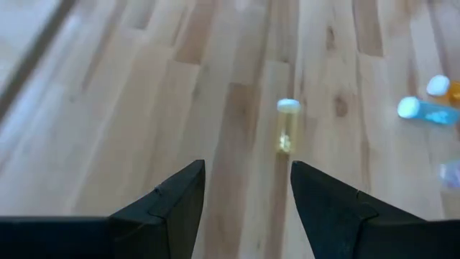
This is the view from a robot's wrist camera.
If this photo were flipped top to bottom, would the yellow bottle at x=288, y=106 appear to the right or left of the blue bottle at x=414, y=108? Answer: left
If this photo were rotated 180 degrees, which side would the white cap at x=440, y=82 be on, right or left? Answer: left
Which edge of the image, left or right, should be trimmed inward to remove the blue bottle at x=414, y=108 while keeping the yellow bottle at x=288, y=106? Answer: right
